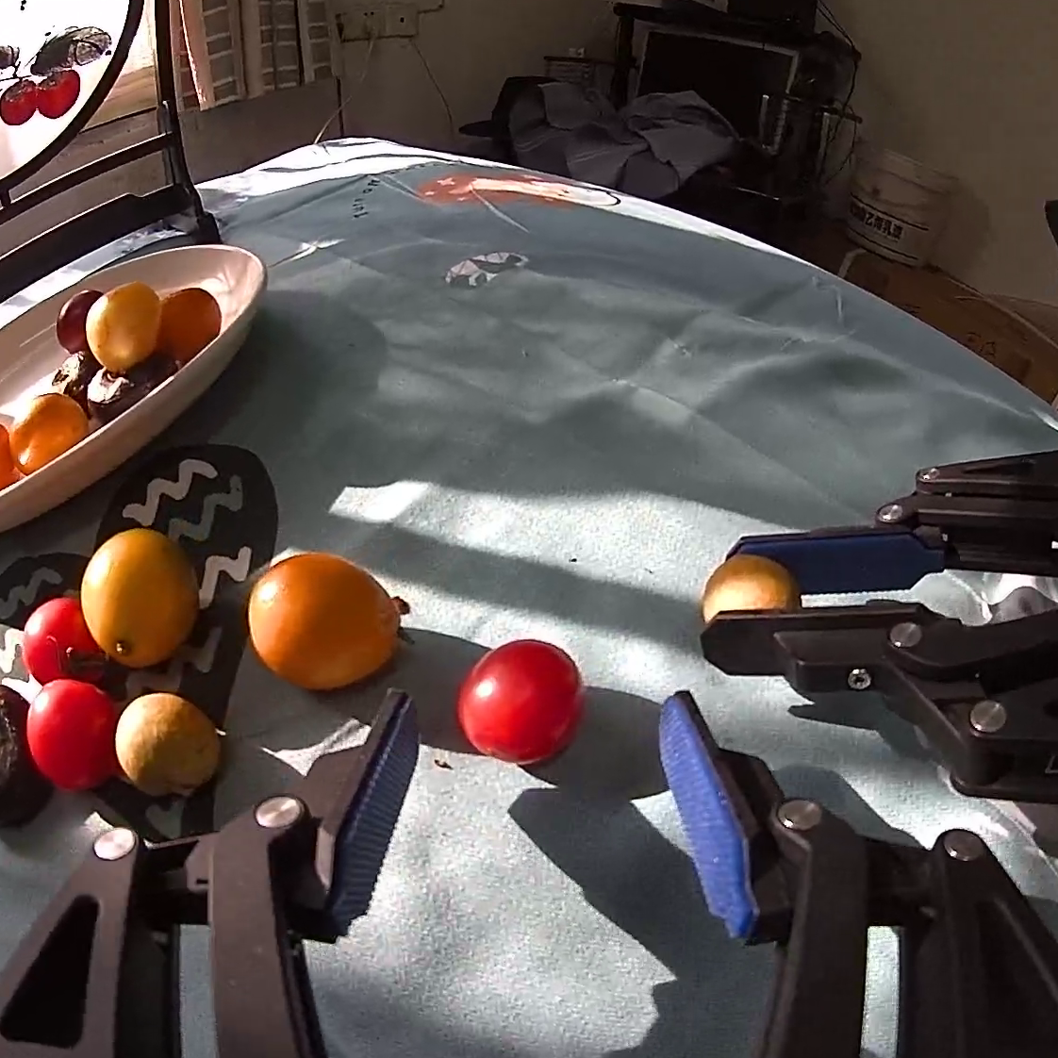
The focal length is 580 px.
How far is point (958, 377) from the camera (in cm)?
28.2
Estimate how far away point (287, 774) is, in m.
0.132
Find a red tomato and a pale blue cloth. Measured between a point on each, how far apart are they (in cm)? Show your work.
Red tomato: pixel (521, 700), depth ~ 12.6 cm
Pale blue cloth: pixel (586, 408), depth ~ 23.1 cm
Offset in the image plane ~ 9.5 cm
Depth offset = 23.1 - 12.6 = 10.5 cm
Distance = sqrt(offset in the image plane**2 + depth offset**2) = sqrt(9.5**2 + 10.5**2) = 14.2 cm
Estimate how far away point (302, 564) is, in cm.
13.7
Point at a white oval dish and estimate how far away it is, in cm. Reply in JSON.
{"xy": [236, 281], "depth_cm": 27.7}
